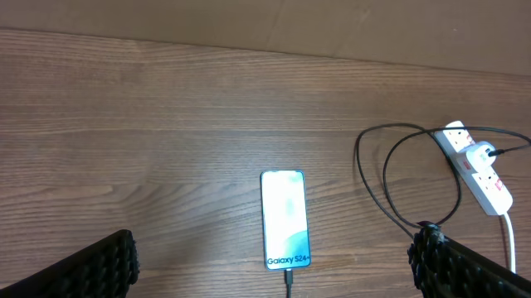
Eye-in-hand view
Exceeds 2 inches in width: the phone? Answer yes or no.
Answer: yes
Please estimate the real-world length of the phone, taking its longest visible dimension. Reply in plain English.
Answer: The overall length of the phone works out to 6.2 inches.
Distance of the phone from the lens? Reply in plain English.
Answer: By my estimate, the phone is 17.4 inches from the camera.
